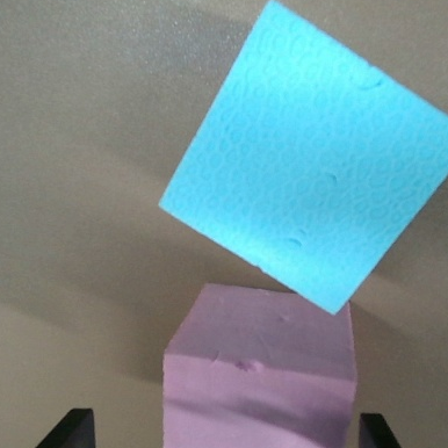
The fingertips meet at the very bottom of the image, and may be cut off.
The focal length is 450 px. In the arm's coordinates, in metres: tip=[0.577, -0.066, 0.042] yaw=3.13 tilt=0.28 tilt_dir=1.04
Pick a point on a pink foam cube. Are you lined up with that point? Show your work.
Pink foam cube: at (259, 406)
Spot straight below the gripper: (227, 436)
Offset right in the image ≈ 0.014 m
Offset up in the image ≈ 0.021 m
Image right, in the arm's axes = (cos(yaw), sin(yaw)) = (cos(3.13), sin(3.13)) = (-1.000, 0.012)
Image up, in the arm's axes = (-sin(yaw), cos(yaw)) = (-0.012, -1.000)
Move = offset right × image right + offset up × image up = 0.014 × (-1.000, 0.012) + 0.021 × (-0.012, -1.000) = (-0.014, -0.021) m
Target = tip + move = (0.577, -0.066) + (-0.014, -0.021) = (0.563, -0.087) m
Distance to move = √((-0.014)² + (-0.021)²) = 0.025 m
Lined up (within 0.02 m)? 0.025 ≥ 0.02, so no
